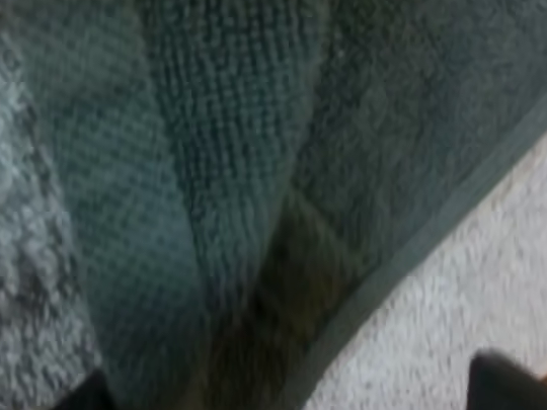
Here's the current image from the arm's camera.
From the viewpoint of this photo, the spot at (x=12, y=254) is 114 millimeters away.
The camera is separated from the spot at (x=21, y=326) by 120 millimeters.
Looking through the camera, the spot at (x=49, y=305) is about 121 millimeters away.
A straight line from the spot at (x=20, y=214) to the spot at (x=12, y=254) would be 8 millimeters long.
